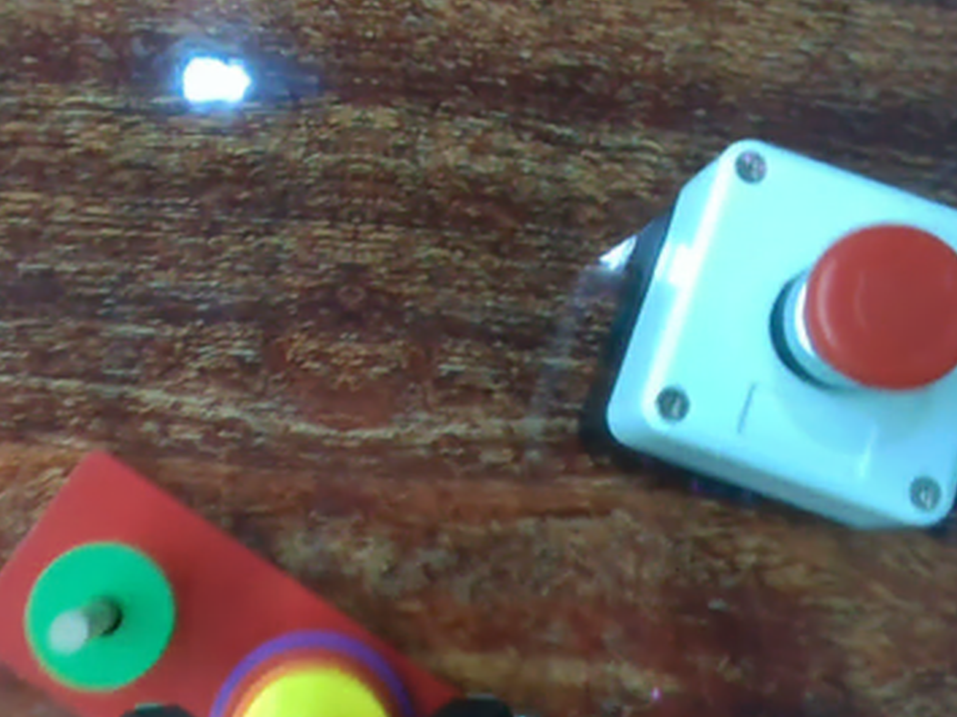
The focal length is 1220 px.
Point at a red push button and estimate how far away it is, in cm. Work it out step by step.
Location: (890, 293)
Edges: (890, 225), (890, 388)
Span in pixels = 388 − 225 = 163 px
Real span ≈ 3.2 cm
Distance from the camera = focal length × real span ÷ span in pixels = 1220 × 3.2 ÷ 163 = 24.0 cm
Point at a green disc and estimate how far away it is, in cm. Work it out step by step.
Location: (104, 569)
Edges: (47, 669), (152, 564)
Span in pixels = √((152 − 47)² + (669 − 564)²) = 148 px
Real span ≈ 3.3 cm
Distance from the camera = focal length × real span ÷ span in pixels = 1220 × 3.3 ÷ 148 = 27.2 cm
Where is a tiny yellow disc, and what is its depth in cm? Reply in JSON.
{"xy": [314, 712], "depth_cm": 27.2}
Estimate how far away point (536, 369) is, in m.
0.332
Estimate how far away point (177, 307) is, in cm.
33.1
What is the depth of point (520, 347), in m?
0.333
